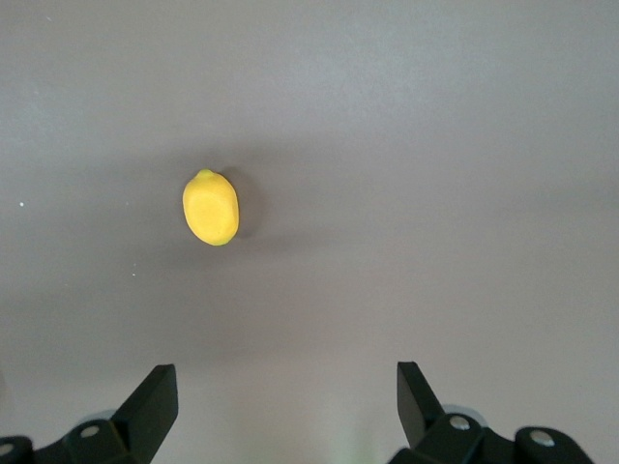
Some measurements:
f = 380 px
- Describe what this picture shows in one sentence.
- A yellow lemon, real or fake, lies on a plain grey surface, with the two black fingers of a gripper reaching in from the bottom edge.
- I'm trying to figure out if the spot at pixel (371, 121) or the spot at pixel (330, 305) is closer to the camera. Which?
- the spot at pixel (371, 121)
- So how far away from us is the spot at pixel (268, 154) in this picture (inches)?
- about 17.9 in
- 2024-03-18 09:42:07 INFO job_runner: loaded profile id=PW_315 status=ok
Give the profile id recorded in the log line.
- The profile id is PW_315.
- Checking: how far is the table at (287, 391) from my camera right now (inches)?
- about 22.2 in
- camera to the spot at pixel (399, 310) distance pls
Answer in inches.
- about 20.6 in
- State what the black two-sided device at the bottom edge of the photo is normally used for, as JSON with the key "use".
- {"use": "gripping and picking up objects"}
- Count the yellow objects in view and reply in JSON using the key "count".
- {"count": 1}
